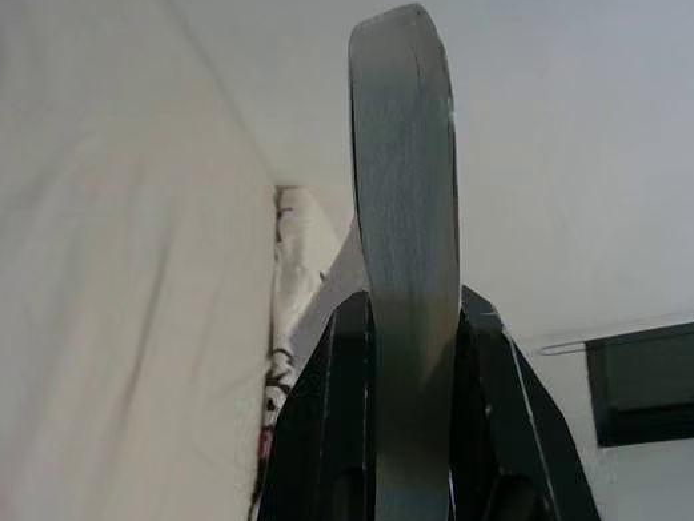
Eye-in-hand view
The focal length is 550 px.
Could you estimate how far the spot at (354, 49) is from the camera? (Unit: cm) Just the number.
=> 9.3
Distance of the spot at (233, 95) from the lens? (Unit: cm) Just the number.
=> 92.8
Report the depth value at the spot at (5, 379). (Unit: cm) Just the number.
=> 41.7
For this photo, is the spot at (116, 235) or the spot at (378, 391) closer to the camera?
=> spot at (378, 391)
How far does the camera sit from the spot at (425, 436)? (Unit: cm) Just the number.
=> 8.8
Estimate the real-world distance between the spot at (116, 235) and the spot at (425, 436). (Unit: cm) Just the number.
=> 54.4
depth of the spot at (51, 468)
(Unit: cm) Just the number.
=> 43.2
